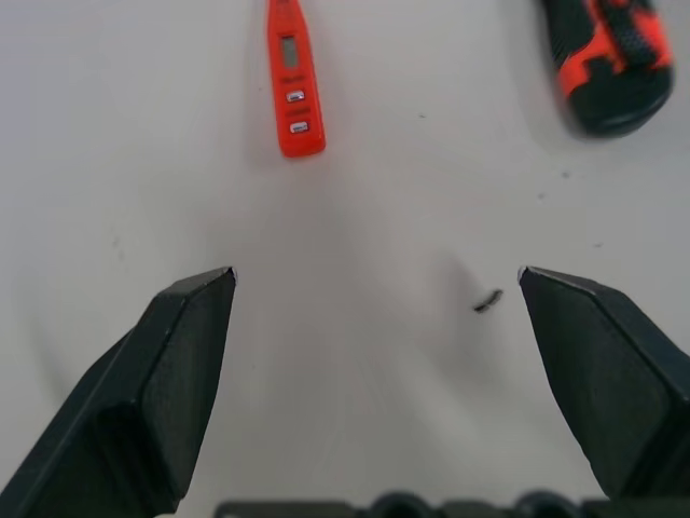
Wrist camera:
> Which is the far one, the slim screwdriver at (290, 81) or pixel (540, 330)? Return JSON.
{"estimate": "slim screwdriver at (290, 81)"}
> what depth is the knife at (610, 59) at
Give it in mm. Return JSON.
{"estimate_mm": 149}
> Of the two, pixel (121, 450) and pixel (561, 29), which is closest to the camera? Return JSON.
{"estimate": "pixel (121, 450)"}
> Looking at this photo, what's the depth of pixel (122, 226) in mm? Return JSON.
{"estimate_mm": 154}
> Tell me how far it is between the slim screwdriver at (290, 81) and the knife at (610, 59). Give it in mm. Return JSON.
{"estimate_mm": 115}
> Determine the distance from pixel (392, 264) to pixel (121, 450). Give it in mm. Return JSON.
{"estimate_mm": 101}
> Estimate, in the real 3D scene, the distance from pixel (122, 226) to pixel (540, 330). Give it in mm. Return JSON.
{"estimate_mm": 140}
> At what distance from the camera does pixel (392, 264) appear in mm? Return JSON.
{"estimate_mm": 145}
